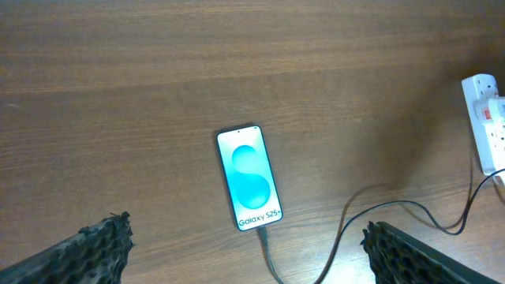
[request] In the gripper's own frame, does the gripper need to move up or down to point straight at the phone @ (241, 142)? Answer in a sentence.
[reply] In gripper coordinates, the vertical direction toward the phone @ (241, 142) is down.
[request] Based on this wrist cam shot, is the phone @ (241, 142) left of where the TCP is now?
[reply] yep
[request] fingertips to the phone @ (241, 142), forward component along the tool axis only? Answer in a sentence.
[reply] The approach-axis offset between the TCP and the phone @ (241, 142) is 30.0 centimetres.
